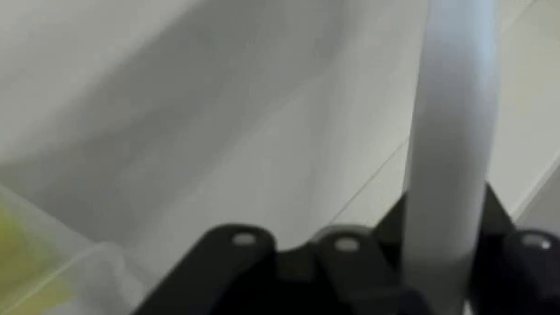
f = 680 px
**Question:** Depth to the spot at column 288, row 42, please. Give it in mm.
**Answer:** 348 mm

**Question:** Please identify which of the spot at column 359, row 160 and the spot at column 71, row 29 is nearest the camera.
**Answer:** The spot at column 71, row 29

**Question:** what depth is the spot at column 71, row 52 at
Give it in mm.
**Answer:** 250 mm

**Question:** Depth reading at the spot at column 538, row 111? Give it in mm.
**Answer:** 547 mm

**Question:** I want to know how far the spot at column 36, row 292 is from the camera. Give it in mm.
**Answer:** 230 mm

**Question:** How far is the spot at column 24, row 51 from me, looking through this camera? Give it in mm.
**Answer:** 235 mm

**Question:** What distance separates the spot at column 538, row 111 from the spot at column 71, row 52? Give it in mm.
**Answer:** 413 mm

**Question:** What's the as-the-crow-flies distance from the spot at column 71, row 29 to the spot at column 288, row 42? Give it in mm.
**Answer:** 130 mm

